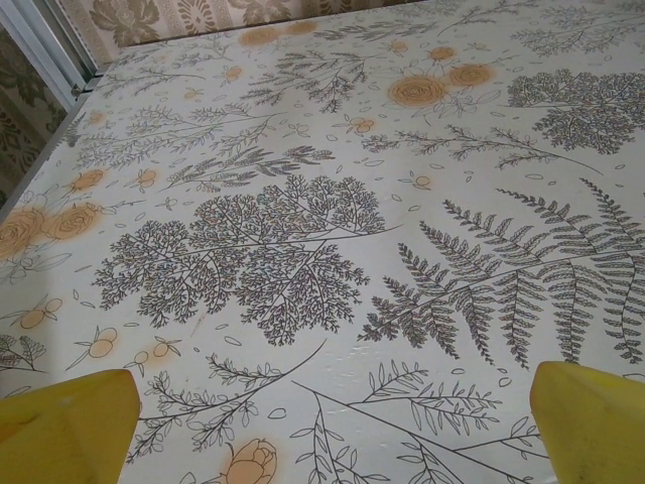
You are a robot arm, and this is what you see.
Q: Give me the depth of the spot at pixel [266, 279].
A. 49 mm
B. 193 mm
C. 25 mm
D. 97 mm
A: B. 193 mm
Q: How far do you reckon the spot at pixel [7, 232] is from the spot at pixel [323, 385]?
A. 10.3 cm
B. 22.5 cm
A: B. 22.5 cm
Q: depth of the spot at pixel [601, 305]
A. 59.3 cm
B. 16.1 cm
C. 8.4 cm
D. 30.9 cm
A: B. 16.1 cm
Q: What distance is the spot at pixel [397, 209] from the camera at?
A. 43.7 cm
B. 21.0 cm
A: B. 21.0 cm
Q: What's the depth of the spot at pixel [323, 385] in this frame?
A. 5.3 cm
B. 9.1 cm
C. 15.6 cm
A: C. 15.6 cm
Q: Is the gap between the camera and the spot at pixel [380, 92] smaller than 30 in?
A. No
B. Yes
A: B. Yes
